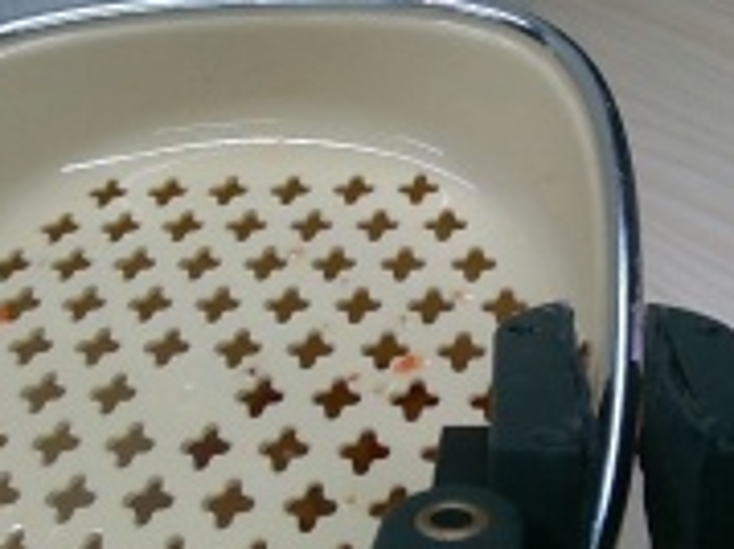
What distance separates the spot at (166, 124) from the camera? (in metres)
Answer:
About 0.196 metres.
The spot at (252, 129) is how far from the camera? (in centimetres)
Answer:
Estimated at 19.2 centimetres.
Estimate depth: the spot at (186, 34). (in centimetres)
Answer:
18.7 centimetres.
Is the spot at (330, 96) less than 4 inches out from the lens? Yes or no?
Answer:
no
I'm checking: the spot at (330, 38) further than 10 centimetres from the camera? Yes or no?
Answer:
yes
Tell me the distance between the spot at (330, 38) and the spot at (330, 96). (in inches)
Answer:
approx 0.4 inches
